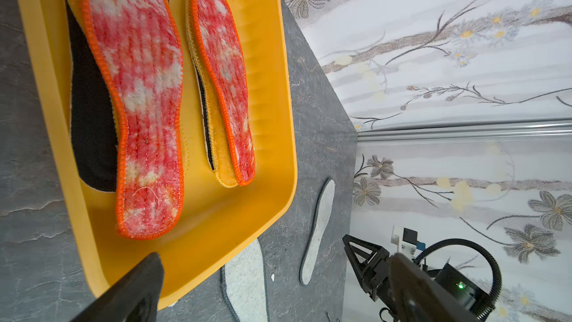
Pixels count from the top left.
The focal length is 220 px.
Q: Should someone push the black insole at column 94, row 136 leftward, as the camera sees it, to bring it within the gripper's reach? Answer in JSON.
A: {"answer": "no"}
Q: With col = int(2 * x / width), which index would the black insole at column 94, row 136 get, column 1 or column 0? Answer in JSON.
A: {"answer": "column 0"}
